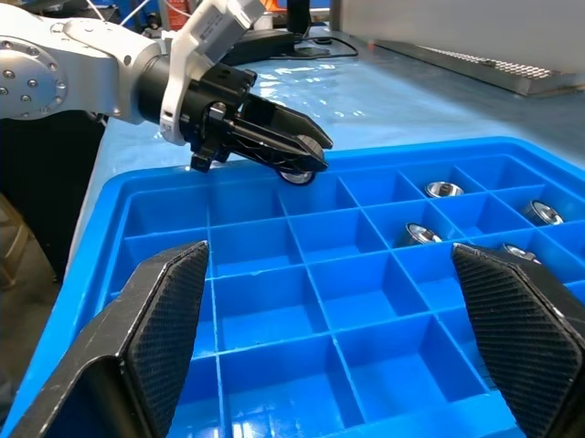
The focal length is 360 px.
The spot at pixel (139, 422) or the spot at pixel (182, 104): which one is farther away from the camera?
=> the spot at pixel (182, 104)
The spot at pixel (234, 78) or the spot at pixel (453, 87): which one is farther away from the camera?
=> the spot at pixel (453, 87)
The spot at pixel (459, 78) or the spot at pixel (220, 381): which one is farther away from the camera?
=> the spot at pixel (459, 78)
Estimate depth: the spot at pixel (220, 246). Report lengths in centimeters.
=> 24.1 cm
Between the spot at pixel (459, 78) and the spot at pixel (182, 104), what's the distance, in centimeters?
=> 65.7 cm
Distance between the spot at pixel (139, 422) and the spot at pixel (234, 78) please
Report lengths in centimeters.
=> 21.8 cm
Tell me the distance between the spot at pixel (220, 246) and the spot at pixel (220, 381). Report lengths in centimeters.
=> 10.0 cm
